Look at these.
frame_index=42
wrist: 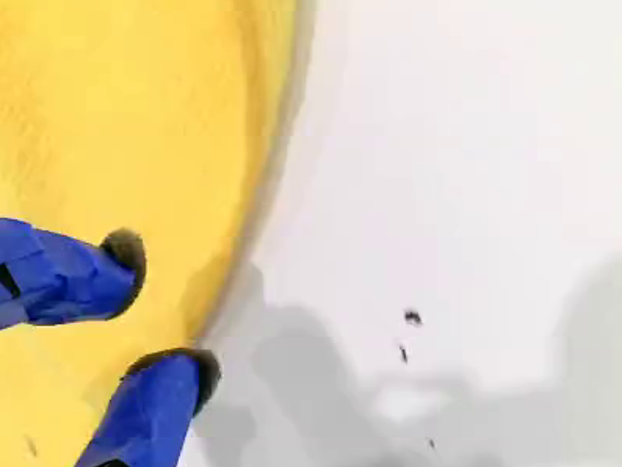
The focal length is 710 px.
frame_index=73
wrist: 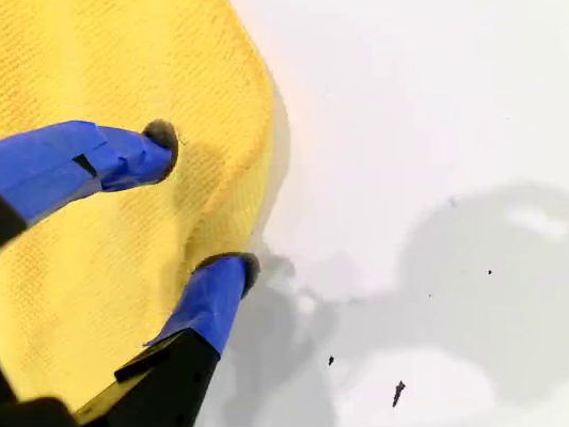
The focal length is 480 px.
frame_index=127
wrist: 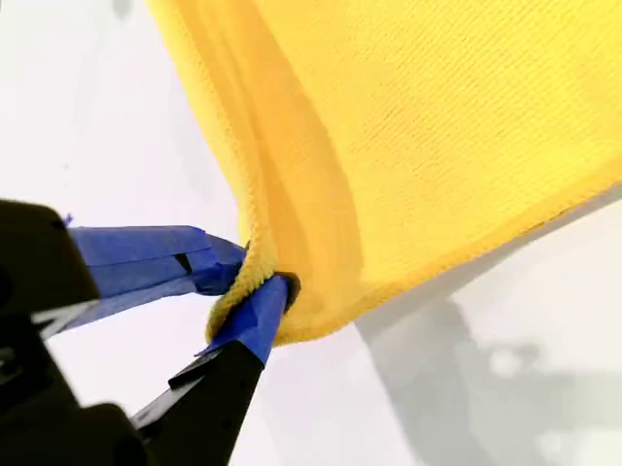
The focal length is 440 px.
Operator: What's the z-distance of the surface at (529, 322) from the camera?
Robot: 153 millimeters
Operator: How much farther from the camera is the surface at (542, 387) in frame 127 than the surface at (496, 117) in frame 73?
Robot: 26 millimeters
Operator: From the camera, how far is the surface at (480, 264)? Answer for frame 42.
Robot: 143 millimeters
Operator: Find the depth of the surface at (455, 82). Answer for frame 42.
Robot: 141 millimeters
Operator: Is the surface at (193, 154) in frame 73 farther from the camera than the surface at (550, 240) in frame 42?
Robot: Yes
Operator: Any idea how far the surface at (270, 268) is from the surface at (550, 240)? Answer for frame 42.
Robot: 62 millimeters
